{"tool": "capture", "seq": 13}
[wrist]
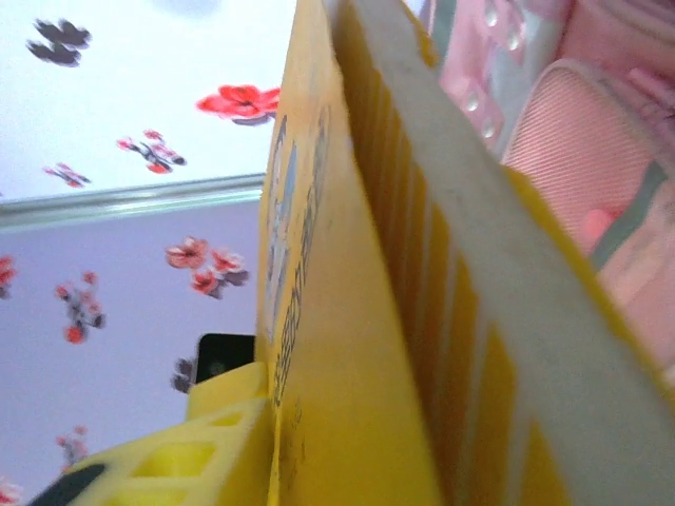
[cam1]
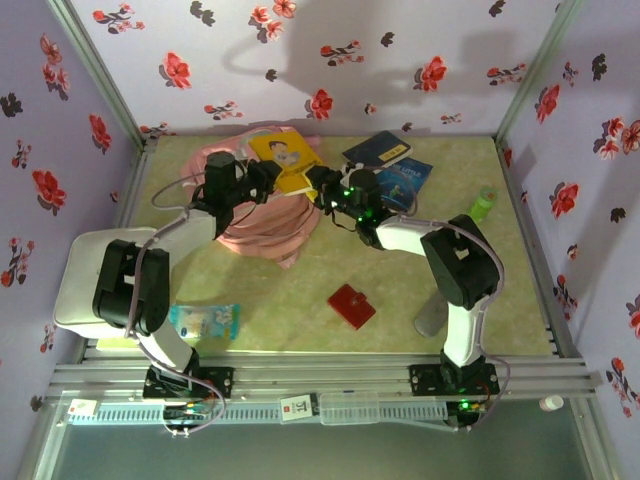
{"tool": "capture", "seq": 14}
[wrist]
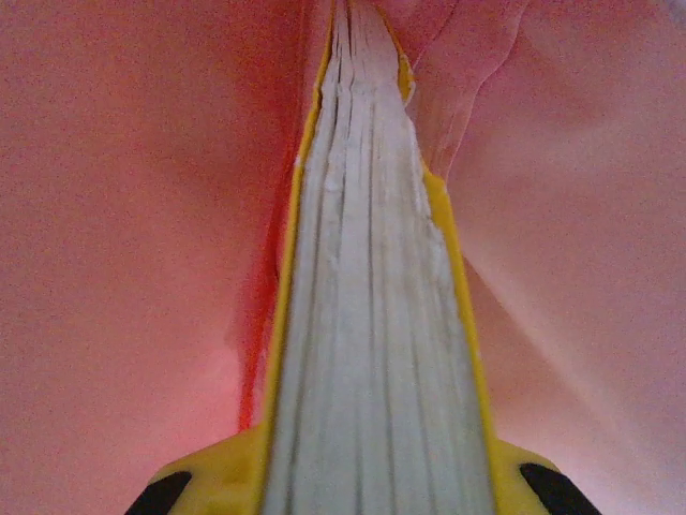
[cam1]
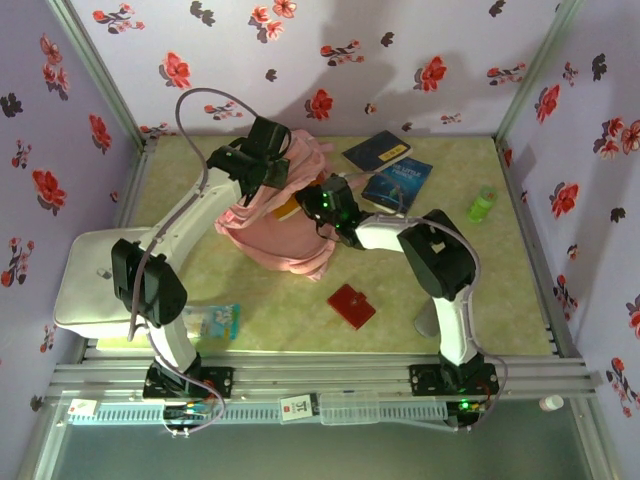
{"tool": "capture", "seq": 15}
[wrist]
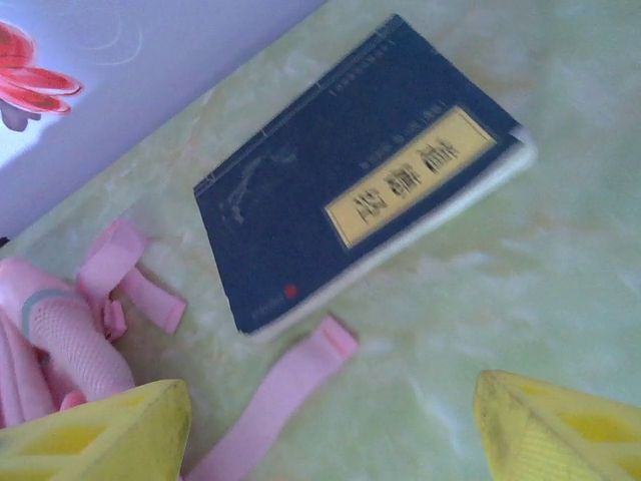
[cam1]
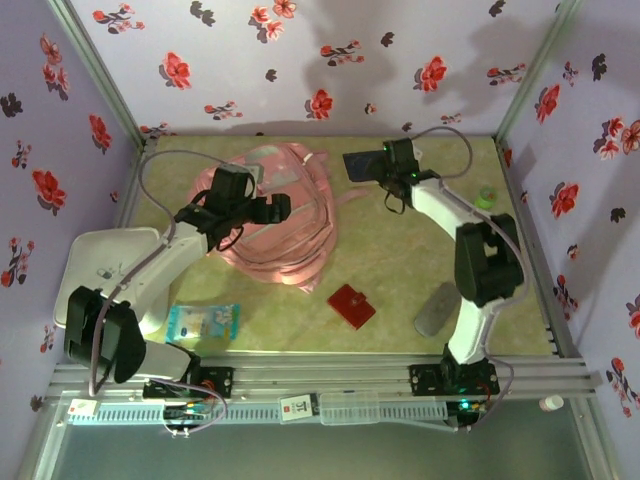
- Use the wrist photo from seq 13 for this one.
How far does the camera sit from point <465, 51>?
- About 296 mm
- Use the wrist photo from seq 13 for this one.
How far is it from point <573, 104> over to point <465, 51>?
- About 142 mm
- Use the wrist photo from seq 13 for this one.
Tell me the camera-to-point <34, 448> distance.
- About 603 mm
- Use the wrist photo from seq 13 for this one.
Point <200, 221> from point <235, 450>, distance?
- About 685 mm
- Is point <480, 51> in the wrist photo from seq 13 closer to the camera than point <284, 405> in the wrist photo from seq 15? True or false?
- False
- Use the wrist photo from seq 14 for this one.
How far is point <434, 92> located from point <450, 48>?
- About 14 mm
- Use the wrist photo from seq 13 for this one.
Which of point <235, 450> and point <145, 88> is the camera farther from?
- Point <145, 88>
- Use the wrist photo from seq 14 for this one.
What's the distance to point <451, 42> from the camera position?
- About 132 mm
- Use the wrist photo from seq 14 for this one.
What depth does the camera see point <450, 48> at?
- About 133 mm
